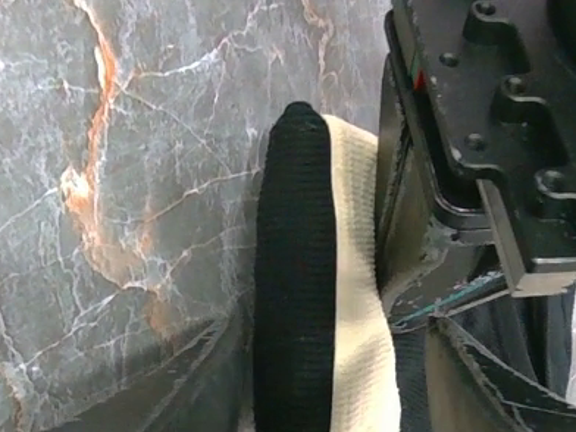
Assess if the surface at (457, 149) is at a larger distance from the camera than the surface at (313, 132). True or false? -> False
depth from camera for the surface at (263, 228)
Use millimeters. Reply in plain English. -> Its depth is about 150 millimetres.
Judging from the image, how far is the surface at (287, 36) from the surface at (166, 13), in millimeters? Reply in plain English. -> Around 36 millimetres, point to point.
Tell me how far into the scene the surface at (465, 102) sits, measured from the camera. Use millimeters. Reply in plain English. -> The depth is 106 millimetres.
